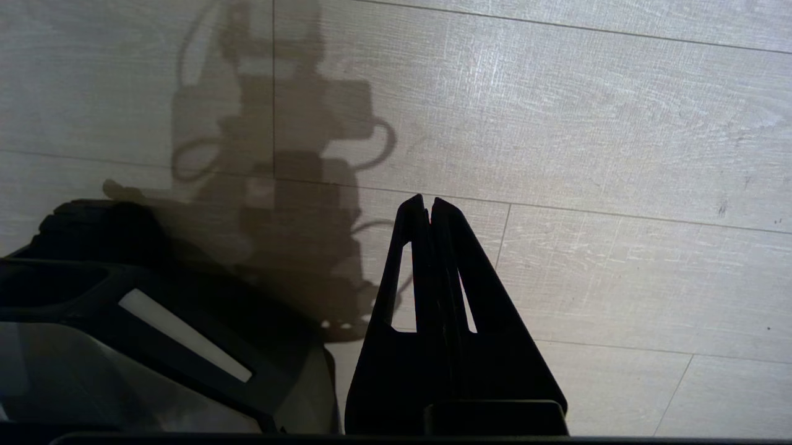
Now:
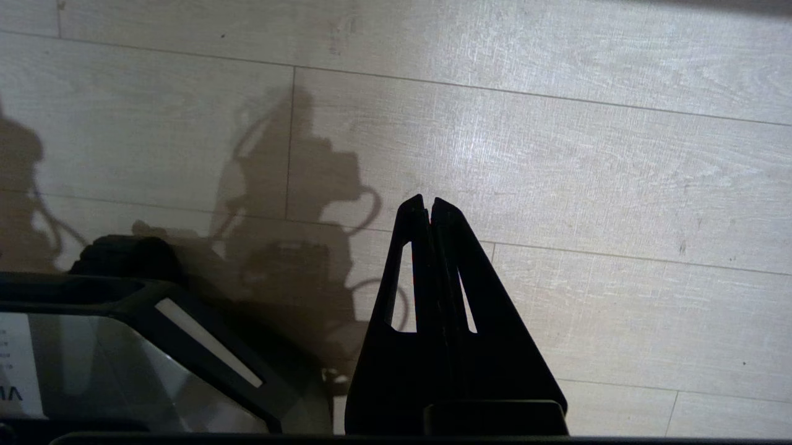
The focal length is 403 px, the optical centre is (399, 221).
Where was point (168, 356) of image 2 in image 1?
[139, 363]
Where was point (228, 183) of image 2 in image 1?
[205, 136]
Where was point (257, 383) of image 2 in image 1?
[245, 376]
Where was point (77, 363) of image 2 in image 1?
[34, 371]
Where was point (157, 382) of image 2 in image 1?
[129, 390]
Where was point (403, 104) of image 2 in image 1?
[407, 40]
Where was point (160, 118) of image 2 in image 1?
[117, 58]
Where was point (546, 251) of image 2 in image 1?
[568, 213]
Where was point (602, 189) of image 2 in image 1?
[639, 143]
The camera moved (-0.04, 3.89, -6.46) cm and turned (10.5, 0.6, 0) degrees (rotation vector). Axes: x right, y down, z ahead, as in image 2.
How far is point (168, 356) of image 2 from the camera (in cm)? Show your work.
Match in image 1: (139, 363)
Lens distortion: small
Corrected for the turn = (139, 363) rotated by (-10.5, -0.6, 0) degrees = (110, 454)
Parallax in y = 454 − 356 = 98 px
Pixels from centre = 454 − 221 = 233 px
Depth = (focal length × move down − pixels from centre × move ahead) ÷ parallax = (403 × 3.89 − 233 × (-6.46)) ÷ 98 = (1567.67 − (-1505.18)) ÷ 98 = 3072.85 ÷ 98 = 31.4 cm
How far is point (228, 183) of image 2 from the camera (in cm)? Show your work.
Match in image 1: (205, 136)
Lens distortion: small
Corrected for the turn = (205, 136) rotated by (-10.5, -0.6, 0) degrees = (204, 211)
Parallax in y = 211 − 183 = 28 px
Pixels from centre = 211 − 221 = -10 px
Depth = (focal length × move down − pixels from centre × move ahead) ÷ parallax = (403 × 3.89 − (-10) × (-6.46)) ÷ 28 = (1567.67 − 64.6) ÷ 28 = 1503.07 ÷ 28 = 53.7 cm
